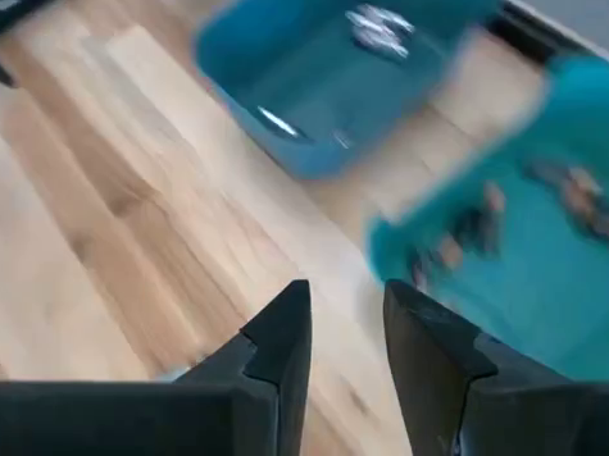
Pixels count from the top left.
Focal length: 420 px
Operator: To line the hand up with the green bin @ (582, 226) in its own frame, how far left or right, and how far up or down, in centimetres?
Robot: Move 18.6 centimeters to the right and 4.5 centimeters down.
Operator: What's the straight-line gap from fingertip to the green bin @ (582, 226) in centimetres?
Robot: I estimate 26.3 centimeters.
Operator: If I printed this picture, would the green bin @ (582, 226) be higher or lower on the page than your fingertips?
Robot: In the picture, the green bin @ (582, 226) appears higher than the fingertips.
